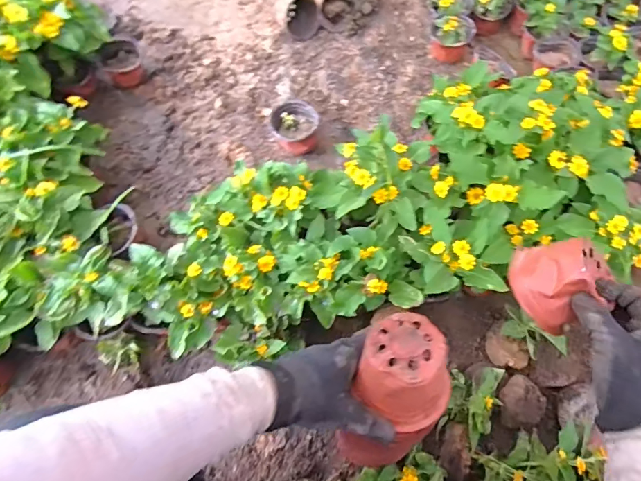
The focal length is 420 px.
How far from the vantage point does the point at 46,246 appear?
0.697 meters

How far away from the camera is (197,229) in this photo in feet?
2.305

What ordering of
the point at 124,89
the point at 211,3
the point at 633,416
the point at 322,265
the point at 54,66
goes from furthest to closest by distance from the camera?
the point at 211,3 > the point at 124,89 > the point at 54,66 > the point at 322,265 > the point at 633,416

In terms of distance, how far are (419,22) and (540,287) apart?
0.870m

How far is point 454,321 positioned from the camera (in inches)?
27.91

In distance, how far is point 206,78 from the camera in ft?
3.289

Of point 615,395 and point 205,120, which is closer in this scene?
point 615,395

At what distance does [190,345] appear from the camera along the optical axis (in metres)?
0.642

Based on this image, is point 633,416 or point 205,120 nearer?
point 633,416

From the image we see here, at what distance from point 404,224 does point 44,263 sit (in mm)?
549

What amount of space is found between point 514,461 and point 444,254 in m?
0.283

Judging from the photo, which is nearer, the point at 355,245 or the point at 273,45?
the point at 355,245

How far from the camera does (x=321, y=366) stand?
0.388 m

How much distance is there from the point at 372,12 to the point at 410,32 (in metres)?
0.109

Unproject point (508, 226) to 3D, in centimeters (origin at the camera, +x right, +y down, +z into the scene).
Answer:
(27.6, -2.0, 58.3)

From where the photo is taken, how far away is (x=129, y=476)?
281 mm

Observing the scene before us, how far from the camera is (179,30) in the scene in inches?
42.30

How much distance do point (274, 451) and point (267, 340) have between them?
178 millimetres

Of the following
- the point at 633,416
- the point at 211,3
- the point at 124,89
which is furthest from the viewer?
the point at 211,3

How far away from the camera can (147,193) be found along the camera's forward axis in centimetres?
88.9

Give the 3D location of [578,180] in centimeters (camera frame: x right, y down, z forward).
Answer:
(37.6, -8.7, 56.5)

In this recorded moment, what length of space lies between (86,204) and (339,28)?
0.689m

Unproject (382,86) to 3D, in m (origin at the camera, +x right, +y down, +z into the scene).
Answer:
(0.148, -0.358, 0.951)
